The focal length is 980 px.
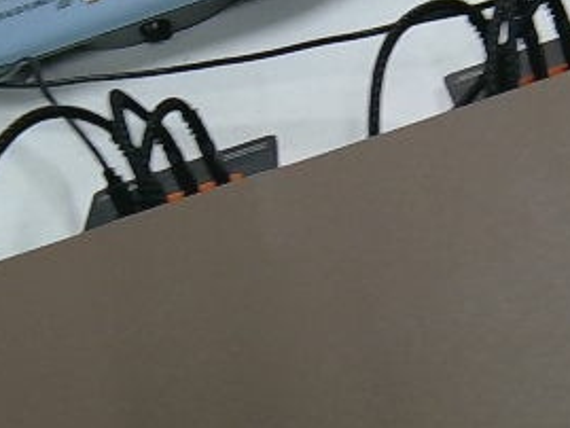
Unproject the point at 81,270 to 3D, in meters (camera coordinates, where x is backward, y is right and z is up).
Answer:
(-0.324, -0.066, -0.018)

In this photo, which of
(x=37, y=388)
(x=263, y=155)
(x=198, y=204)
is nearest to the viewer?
(x=37, y=388)

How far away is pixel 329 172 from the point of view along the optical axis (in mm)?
318

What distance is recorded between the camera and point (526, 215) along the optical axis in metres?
0.284

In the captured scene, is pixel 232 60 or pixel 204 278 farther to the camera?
pixel 232 60

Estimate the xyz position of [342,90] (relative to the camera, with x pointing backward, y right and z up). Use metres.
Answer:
(-0.495, 0.029, 0.062)

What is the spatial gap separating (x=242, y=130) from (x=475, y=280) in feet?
0.801

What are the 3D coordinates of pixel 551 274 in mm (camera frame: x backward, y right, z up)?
(-268, 74, -17)

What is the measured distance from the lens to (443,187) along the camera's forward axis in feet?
0.983

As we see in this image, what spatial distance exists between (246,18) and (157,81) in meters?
0.061

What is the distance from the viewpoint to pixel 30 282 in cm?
32.7

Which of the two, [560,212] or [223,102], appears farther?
[223,102]

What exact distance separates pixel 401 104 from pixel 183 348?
0.223m

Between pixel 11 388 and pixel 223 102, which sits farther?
pixel 223 102

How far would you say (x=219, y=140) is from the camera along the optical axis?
499 mm

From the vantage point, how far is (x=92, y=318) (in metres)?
0.309

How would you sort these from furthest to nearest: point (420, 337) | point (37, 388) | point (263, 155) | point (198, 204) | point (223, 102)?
point (223, 102) → point (263, 155) → point (198, 204) → point (37, 388) → point (420, 337)

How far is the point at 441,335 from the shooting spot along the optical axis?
0.267 metres

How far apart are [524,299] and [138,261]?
0.125m

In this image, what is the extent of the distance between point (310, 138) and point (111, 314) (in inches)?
7.72

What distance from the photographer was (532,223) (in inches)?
11.07

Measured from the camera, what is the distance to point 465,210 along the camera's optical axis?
0.956 feet

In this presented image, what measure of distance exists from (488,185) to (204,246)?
0.091 m
